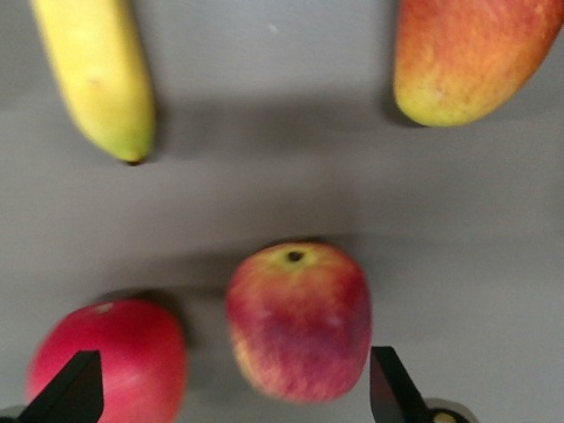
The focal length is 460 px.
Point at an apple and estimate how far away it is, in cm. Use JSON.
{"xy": [300, 320], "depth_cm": 19.6}
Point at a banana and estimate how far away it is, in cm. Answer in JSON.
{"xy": [81, 18], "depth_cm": 17.8}
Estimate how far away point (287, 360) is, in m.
0.198
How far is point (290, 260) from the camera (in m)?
0.212
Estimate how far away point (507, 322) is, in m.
0.259
